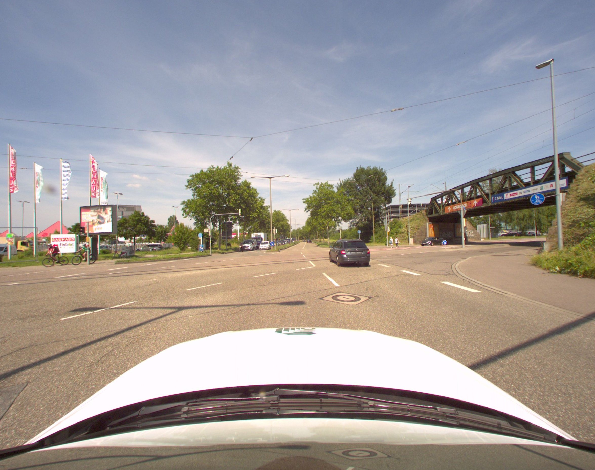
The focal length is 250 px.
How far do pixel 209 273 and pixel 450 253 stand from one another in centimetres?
1899

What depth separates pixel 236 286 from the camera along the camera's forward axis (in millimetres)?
7888

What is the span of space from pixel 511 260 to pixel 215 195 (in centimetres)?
3333

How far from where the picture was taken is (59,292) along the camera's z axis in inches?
299

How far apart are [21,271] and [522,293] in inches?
999

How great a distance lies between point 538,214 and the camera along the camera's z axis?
7819cm

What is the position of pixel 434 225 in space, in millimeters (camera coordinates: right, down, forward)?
(25887, -1721, 47100)

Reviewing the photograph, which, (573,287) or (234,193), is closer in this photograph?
(573,287)

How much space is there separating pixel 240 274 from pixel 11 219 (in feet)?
98.7

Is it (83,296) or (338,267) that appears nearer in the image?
(83,296)

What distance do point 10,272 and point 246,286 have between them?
18197 mm

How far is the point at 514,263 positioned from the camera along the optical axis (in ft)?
39.3

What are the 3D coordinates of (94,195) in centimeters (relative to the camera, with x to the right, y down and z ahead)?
(-2359, -452, 2790)

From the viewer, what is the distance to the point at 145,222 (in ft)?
133

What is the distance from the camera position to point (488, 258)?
14.6 m

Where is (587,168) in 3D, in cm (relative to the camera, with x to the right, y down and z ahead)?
(2141, -488, 1864)

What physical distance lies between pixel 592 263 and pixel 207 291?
38.3ft

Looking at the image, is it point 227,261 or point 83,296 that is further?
point 227,261

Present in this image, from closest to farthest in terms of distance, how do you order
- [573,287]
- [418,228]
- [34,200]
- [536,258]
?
[573,287], [536,258], [34,200], [418,228]

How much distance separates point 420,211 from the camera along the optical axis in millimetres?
49603

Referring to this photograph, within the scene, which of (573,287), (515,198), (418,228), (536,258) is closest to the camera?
(573,287)

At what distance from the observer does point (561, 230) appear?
41.9 feet

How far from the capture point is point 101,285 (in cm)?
874
